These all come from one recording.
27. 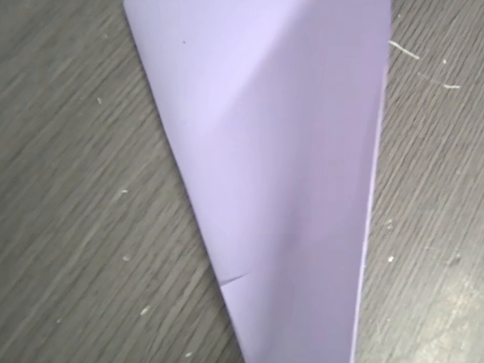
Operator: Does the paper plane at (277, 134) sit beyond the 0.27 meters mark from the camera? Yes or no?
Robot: no
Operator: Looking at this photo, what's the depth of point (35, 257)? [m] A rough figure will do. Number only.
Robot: 0.13
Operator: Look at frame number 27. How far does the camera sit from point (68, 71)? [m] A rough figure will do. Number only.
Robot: 0.15
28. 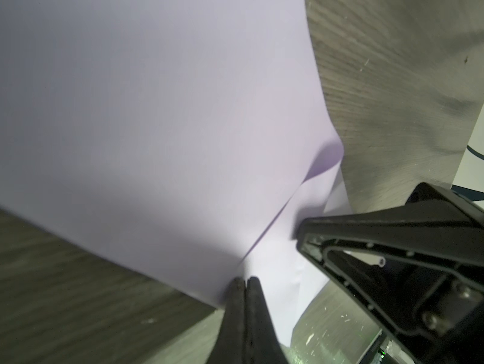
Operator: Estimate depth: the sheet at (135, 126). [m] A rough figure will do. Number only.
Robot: 0.05
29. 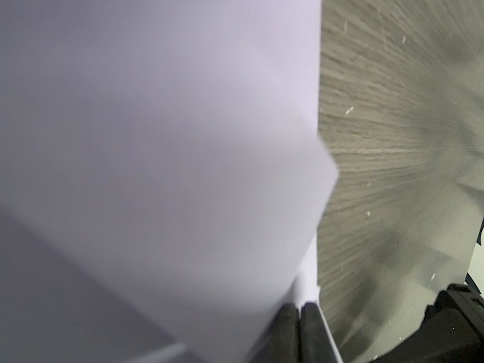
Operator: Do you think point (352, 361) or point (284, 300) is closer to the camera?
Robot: point (284, 300)
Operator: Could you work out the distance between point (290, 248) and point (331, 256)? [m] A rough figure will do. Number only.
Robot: 0.03
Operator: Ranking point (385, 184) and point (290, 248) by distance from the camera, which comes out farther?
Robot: point (385, 184)
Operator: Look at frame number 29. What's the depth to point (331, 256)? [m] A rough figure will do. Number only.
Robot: 0.11
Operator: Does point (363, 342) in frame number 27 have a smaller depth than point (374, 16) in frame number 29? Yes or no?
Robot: no
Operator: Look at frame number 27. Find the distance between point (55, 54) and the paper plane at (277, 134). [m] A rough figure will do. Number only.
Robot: 0.08
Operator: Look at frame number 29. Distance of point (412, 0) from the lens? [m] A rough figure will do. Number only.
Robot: 0.10
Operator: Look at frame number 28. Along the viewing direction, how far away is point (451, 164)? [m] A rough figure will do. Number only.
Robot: 0.37
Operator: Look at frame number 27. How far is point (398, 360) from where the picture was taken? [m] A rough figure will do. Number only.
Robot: 0.11
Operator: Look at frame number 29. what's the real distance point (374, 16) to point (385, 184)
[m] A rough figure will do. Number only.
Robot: 0.07
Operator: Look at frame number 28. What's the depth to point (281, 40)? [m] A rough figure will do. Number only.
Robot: 0.07
